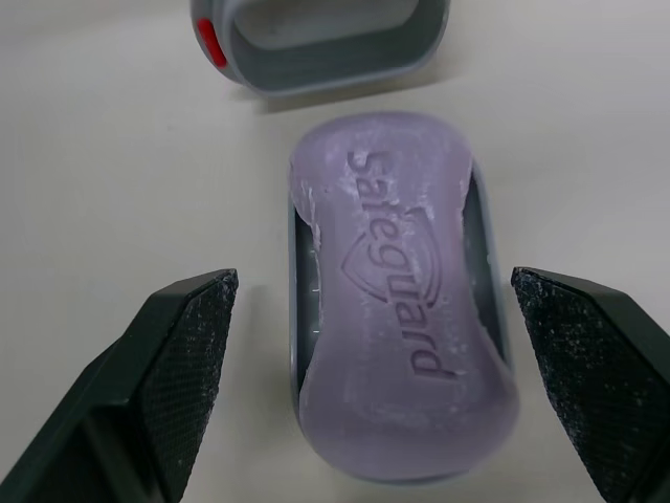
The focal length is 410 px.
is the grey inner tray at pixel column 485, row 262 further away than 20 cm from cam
Nope.
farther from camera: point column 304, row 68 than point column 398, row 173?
Yep.
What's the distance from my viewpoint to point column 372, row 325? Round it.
Its depth is about 8 cm.
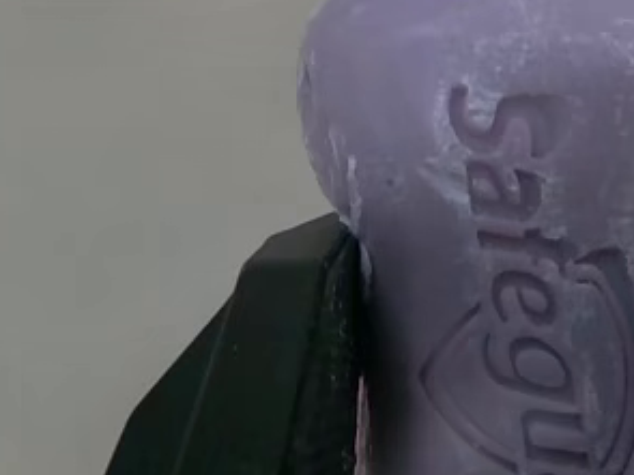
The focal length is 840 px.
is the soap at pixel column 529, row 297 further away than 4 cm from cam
Yep.
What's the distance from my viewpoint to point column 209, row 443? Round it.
Its depth is about 6 cm.
